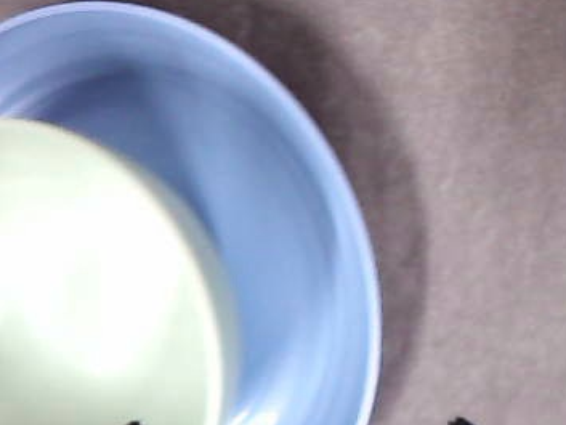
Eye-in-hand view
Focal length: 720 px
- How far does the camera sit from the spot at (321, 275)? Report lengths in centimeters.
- The range from the camera to the spot at (321, 275) is 23.9 centimetres.
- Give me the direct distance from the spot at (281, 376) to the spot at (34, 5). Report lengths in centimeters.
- Between the spot at (281, 376) and the spot at (34, 5), the distance is 16.3 centimetres.
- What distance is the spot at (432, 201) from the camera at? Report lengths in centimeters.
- The estimated depth of the spot at (432, 201) from the camera is 22.7 centimetres.
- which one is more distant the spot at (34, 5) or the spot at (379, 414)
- Between the spot at (34, 5) and the spot at (379, 414), the more distant from the lens is the spot at (34, 5).
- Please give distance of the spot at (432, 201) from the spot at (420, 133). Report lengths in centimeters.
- Taking depth into account, the spot at (432, 201) and the spot at (420, 133) are 2.1 centimetres apart.
